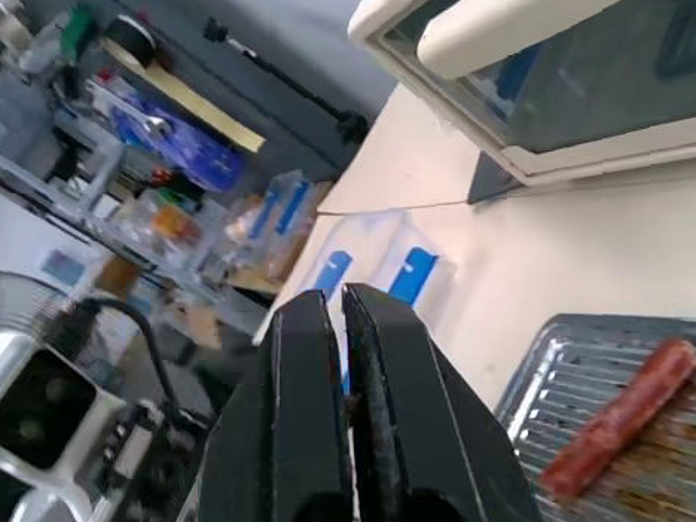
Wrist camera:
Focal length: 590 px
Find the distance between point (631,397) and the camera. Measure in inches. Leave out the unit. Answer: 10.6
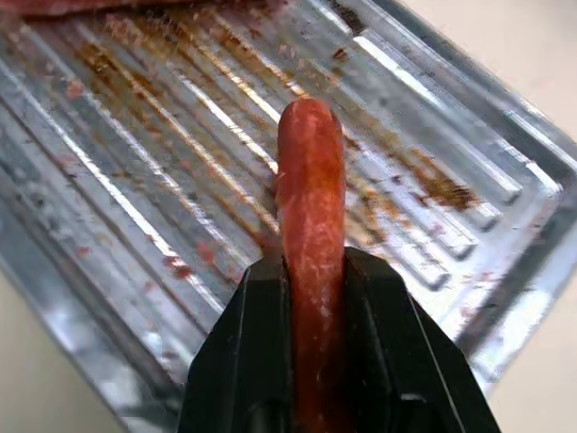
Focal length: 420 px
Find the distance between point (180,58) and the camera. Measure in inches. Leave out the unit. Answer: 5.3
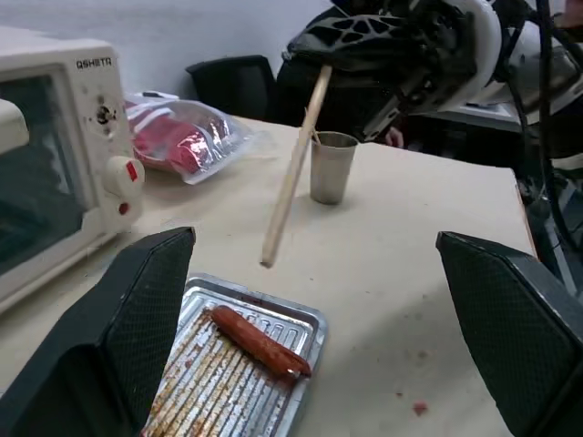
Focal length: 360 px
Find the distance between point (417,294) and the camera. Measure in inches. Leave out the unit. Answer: 13.6
